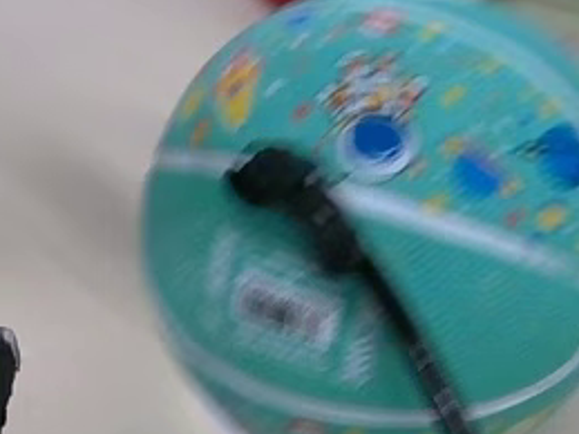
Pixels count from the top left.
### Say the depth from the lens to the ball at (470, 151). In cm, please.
Approximately 24.3 cm.

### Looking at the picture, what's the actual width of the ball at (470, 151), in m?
Something like 0.154 m.

